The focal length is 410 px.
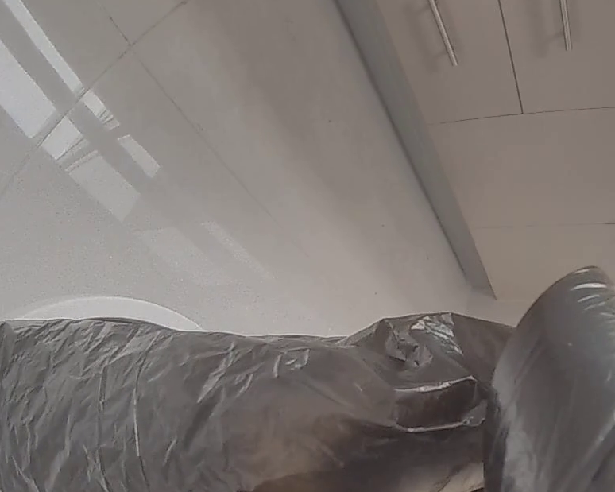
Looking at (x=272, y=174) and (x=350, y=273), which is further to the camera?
(x=350, y=273)

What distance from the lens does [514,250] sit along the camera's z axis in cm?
111.8

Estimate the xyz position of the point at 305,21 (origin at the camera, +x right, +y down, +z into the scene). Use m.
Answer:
(-0.028, -0.410, 0.744)

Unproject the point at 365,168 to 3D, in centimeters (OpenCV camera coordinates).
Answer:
(12.2, -17.0, 91.2)

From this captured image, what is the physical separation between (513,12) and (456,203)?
1.903 ft

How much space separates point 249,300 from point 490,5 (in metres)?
0.631

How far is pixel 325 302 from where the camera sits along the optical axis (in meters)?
0.778

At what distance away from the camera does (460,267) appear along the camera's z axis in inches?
55.17

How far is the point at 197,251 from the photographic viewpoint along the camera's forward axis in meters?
0.571

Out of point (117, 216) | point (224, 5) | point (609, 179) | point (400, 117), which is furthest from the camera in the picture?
point (400, 117)

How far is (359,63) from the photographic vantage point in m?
0.890

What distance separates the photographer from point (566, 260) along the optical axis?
1047 mm

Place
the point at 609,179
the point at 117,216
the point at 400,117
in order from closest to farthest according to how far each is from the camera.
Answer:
the point at 117,216, the point at 609,179, the point at 400,117

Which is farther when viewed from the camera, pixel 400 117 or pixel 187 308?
pixel 400 117

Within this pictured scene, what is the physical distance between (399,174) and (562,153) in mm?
410

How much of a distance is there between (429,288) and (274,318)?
63.9cm

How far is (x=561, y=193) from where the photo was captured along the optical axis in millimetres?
872

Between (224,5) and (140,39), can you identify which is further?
(224,5)

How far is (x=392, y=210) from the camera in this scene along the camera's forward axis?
100.4 centimetres

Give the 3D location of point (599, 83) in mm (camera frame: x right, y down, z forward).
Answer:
(518, -332, 618)

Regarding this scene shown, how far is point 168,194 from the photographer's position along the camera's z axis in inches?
21.26

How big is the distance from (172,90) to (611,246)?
109.1 centimetres

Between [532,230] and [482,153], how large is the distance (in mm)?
307
